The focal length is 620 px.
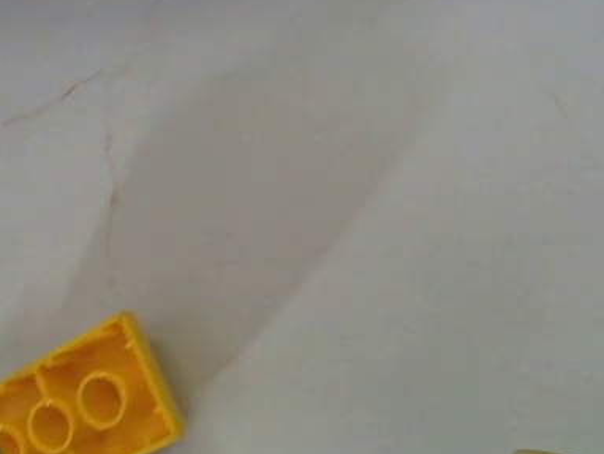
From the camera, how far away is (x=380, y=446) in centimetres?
14.5

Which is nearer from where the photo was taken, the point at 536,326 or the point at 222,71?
the point at 536,326

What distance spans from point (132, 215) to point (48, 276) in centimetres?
3.2

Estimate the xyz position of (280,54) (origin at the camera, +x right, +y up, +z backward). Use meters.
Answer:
(-0.006, 0.043, -0.159)

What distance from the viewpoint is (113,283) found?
0.17 meters

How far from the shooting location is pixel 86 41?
0.17m

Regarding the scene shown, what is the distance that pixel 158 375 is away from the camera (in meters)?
0.14

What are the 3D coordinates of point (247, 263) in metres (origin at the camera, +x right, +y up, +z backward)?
(-0.014, -0.009, -0.157)

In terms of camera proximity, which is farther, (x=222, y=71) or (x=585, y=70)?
(x=222, y=71)

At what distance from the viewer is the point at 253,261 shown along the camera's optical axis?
157 millimetres

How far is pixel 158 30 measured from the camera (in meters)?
0.17

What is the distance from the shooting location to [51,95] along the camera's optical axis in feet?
0.58

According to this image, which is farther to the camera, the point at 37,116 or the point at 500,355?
the point at 37,116

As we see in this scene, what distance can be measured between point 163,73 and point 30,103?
44 millimetres

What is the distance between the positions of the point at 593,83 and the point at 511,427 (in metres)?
0.08

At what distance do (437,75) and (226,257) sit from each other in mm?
67

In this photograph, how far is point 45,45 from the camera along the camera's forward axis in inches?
6.98

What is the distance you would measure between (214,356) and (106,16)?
0.325 ft

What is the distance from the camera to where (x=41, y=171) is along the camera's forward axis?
17.4cm

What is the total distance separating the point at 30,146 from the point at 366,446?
0.408 feet

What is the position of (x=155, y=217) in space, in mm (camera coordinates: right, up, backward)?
(-39, 3, -164)
